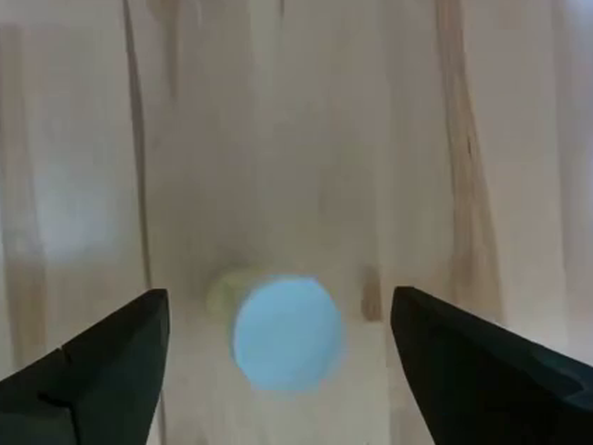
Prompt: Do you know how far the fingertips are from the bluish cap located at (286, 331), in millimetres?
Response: roughly 6 millimetres

